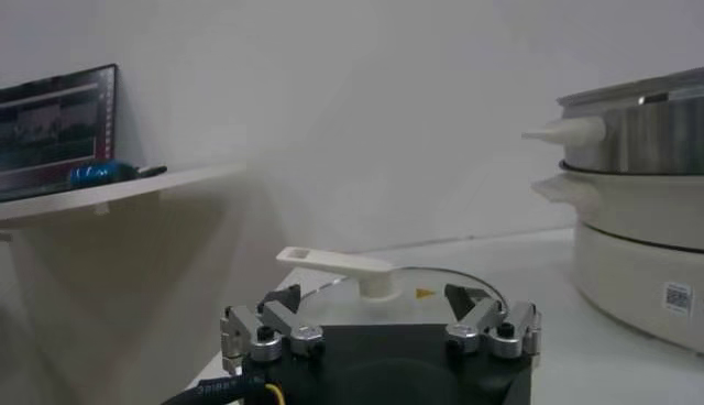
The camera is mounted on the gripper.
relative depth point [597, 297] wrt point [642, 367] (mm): 67
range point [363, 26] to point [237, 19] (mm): 230
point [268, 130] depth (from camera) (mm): 682
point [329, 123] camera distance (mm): 664
